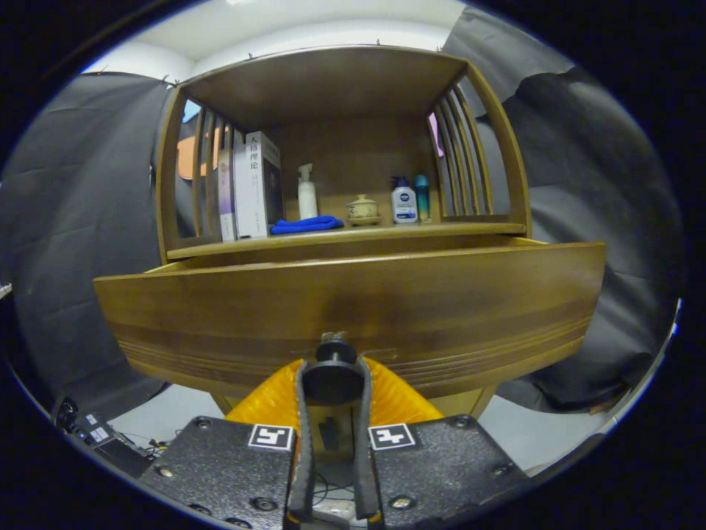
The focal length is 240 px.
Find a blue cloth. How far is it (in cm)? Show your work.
Pixel: (326, 221)
Edges: (271, 228), (341, 220)
Span in the image = sqrt((341 - 271)^2 + (228 - 220)^2) = 70 px
True span: about 14.2 cm
Depth = focal length * true span / span in the image = 240 * 14.2 / 70 = 48.7 cm
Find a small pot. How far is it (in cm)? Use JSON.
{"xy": [362, 208], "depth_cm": 50.7}
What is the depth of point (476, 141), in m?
0.302
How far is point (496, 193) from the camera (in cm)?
71.7
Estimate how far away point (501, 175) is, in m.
0.666
